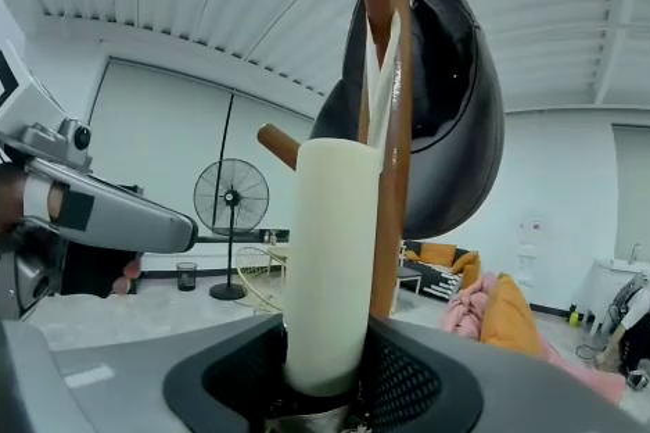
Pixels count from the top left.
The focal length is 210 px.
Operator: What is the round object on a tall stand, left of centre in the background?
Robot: A pedestal fan
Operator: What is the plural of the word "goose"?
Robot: Geese
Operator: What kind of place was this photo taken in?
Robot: It was taken indoors, in a large room with pale walls and a ribbed ceiling.
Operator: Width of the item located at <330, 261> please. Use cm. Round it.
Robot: 4cm
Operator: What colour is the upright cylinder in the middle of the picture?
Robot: The cylinder is a pale cream colour.
